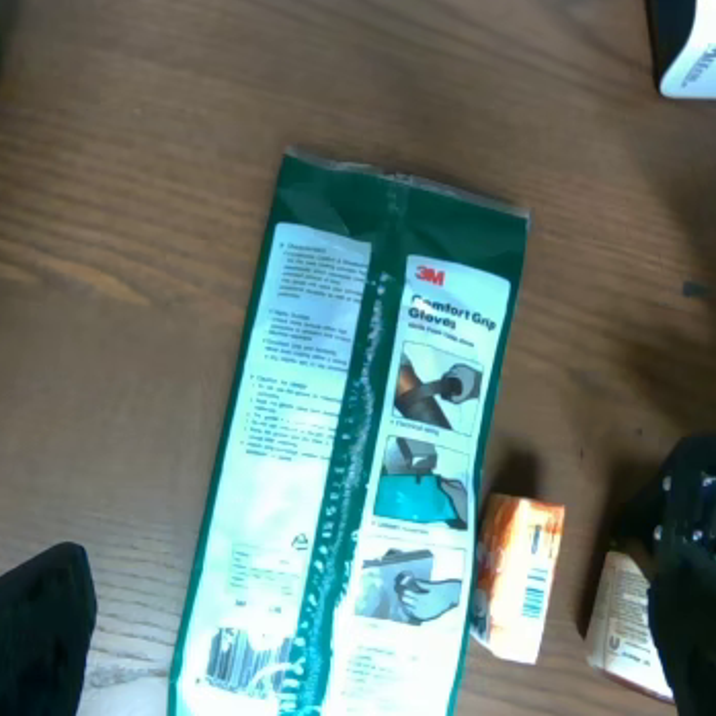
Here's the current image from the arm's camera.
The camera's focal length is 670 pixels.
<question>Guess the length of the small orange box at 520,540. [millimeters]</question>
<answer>My estimate is 75 mm.</answer>
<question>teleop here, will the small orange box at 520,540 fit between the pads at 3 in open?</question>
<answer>yes</answer>
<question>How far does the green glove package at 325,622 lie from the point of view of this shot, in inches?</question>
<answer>Roughly 12.2 in from the viewpoint.</answer>
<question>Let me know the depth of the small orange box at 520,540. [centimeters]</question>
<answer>The depth is 32.1 cm.</answer>
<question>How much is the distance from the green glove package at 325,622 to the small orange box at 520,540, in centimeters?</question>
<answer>About 10.0 cm, straight-line.</answer>
